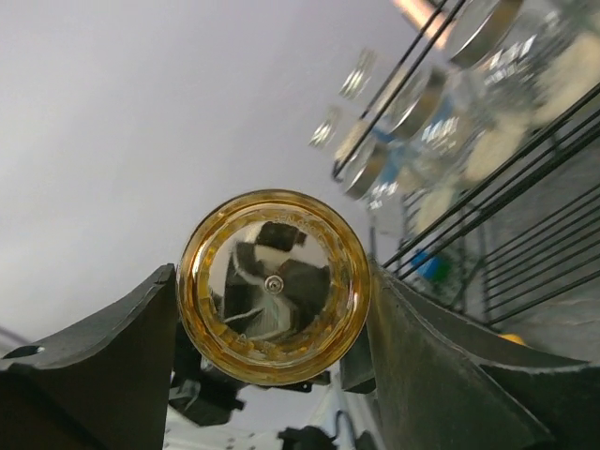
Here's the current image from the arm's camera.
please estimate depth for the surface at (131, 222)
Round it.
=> 75 centimetres
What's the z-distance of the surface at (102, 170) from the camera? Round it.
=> 73 centimetres
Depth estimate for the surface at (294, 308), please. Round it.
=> 13 centimetres
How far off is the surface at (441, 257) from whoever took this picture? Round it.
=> 66 centimetres
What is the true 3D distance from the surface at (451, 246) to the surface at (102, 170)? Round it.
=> 63 centimetres
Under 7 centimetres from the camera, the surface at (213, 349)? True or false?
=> false
